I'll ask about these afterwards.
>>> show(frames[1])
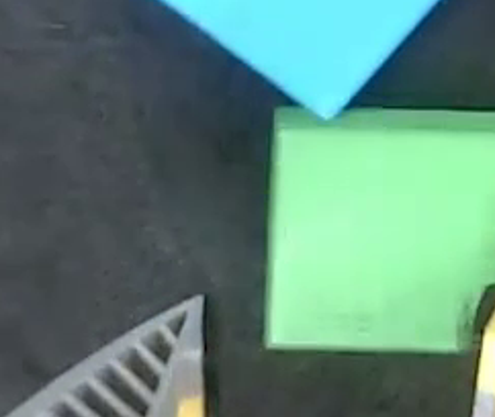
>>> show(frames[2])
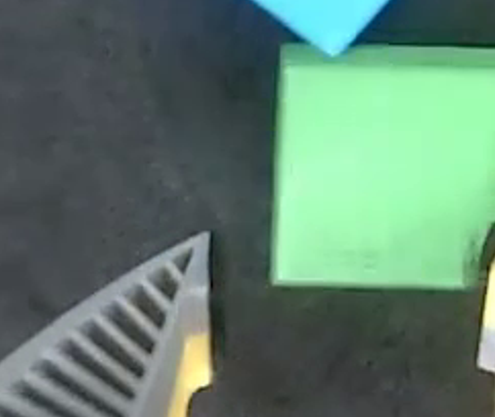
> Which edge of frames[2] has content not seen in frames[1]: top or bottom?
bottom
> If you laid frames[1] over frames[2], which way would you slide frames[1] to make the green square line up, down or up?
up
